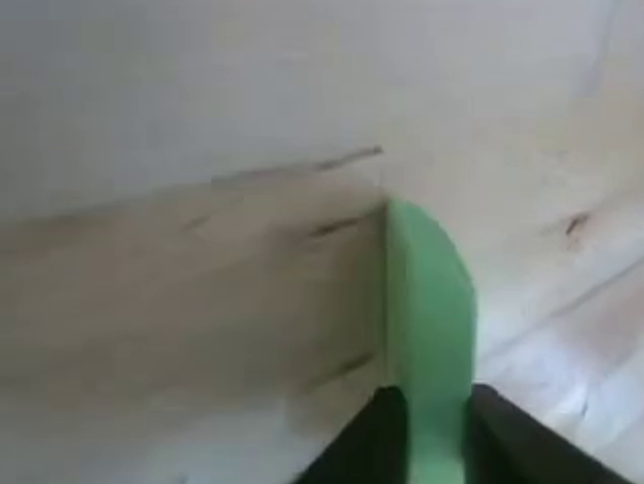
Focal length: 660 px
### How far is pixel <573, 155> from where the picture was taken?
It's about 145 mm away.

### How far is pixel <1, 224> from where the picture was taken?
It's about 68 mm away.

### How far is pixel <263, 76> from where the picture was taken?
It's about 84 mm away.

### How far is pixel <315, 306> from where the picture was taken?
It's about 103 mm away.

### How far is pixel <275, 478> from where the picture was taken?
It's about 108 mm away.

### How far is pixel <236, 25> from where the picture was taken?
It's about 80 mm away.

